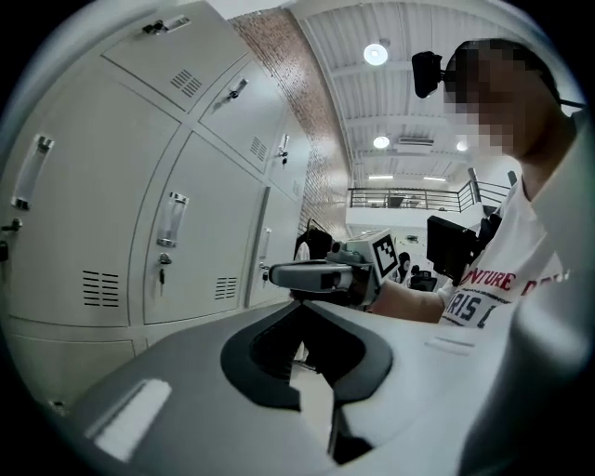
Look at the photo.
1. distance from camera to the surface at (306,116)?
1.67 m
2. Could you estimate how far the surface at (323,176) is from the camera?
2.47 m
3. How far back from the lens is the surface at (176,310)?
0.23 m
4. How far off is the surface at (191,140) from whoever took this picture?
0.23 m
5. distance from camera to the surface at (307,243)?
1.37 m
